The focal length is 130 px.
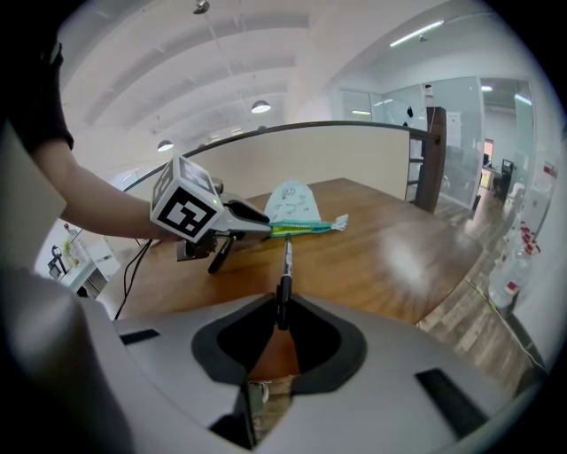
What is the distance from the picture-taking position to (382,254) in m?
0.18

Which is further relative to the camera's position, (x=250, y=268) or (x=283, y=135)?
(x=283, y=135)

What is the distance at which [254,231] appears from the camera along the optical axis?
0.753 ft

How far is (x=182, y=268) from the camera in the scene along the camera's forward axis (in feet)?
0.79

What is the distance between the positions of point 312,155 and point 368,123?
0.37 m

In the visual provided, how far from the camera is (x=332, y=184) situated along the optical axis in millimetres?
544

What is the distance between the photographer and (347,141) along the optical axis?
545mm

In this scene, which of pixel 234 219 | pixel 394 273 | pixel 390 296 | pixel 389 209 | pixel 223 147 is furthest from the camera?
pixel 223 147

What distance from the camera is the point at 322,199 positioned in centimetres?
41.2

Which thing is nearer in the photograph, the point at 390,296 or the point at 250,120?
the point at 390,296

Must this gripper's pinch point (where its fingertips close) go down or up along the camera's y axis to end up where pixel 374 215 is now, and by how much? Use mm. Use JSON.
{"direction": "up", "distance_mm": 81}

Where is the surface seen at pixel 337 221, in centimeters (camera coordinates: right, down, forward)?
(10.5, -1.1, 26.2)

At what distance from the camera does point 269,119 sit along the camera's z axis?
12.120ft

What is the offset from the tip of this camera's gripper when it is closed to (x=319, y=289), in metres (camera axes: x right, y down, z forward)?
(0.050, 0.027, 0.051)

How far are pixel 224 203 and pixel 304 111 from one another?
169.50 inches

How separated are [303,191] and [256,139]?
344mm

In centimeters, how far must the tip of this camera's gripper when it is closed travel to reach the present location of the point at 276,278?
8.3

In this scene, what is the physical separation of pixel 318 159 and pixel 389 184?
507 millimetres

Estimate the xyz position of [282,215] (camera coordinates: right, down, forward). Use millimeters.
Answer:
(-8, -26, 292)

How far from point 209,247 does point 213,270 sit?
6.3 centimetres

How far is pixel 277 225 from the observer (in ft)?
0.87

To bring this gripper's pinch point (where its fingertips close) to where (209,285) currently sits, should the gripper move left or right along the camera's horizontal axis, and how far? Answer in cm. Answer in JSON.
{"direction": "left", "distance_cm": 11.9}

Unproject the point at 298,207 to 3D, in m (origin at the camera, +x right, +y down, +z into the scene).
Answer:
(0.029, -0.046, 0.307)

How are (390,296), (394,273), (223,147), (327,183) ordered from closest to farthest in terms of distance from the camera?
(390,296)
(394,273)
(223,147)
(327,183)

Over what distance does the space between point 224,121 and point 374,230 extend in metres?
5.18

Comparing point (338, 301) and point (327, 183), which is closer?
point (338, 301)

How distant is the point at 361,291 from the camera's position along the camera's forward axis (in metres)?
0.14
